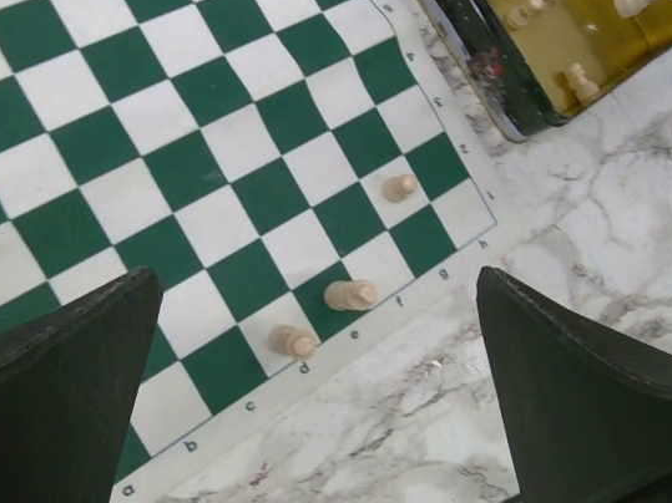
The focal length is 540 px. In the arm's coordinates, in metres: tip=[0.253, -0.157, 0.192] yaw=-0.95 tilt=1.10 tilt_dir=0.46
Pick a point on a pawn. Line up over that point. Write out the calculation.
Pawn: pixel (347, 294)
Going straight down, the gripper lands at: (235, 302)
Gap right in the image ≈ 0.055 m
Gap up in the image ≈ 0.003 m
Image right, in the arm's axes = (cos(yaw), sin(yaw)) = (cos(-0.95), sin(-0.95)) = (0.582, -0.813)
Image up, in the arm's axes = (-sin(yaw), cos(yaw)) = (0.813, 0.582)
Move = gap right × image right + gap up × image up = 0.055 × (0.582, -0.813) + 0.003 × (0.813, 0.582) = (0.034, -0.043) m
Goal = tip + move = (0.253, -0.157) + (0.034, -0.043) = (0.287, -0.200) m
Distance to move = √(0.034² + (-0.043)²) = 0.055 m
Lined up before the move (within 0.02 m)? 0.055 ≥ 0.02, so no
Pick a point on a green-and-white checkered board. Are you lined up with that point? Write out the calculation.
Green-and-white checkered board: pixel (126, 85)
Going straight down, the gripper lands at: (235, 302)
Gap right in the image ≈ -0.067 m
Gap up in the image ≈ 0.124 m
Image right, in the arm's axes = (cos(yaw), sin(yaw)) = (cos(-0.95), sin(-0.95)) = (0.582, -0.813)
Image up, in the arm's axes = (-sin(yaw), cos(yaw)) = (0.813, 0.582)
Move = gap right × image right + gap up × image up = -0.067 × (0.582, -0.813) + 0.124 × (0.813, 0.582) = (0.062, 0.127) m
Goal = tip + move = (0.253, -0.157) + (0.062, 0.127) = (0.315, -0.030) m
Distance to move = √(0.062² + 0.127²) = 0.141 m
Lined up (within 0.02 m)? 0.141 ≥ 0.02, so no
